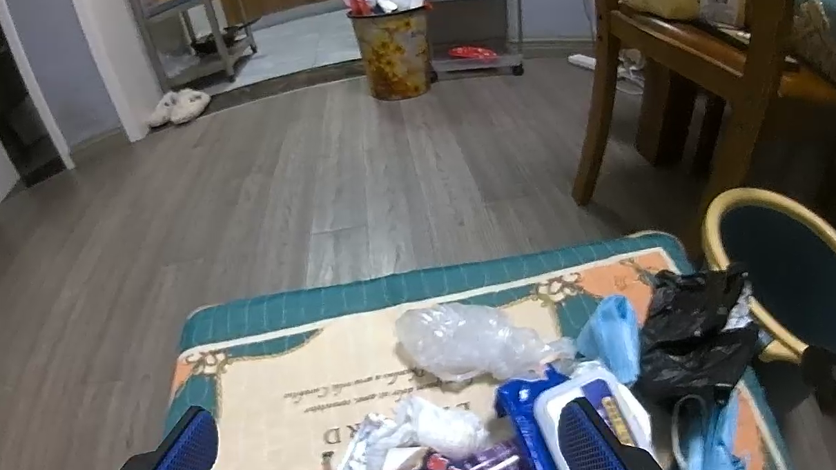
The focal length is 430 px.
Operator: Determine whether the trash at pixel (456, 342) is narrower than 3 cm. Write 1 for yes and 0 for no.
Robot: 0
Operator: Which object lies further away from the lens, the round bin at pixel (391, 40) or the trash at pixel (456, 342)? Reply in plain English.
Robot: The round bin, I'd say.
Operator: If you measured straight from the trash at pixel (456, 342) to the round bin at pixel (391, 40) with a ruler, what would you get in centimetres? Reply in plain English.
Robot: 108.9 cm or so.
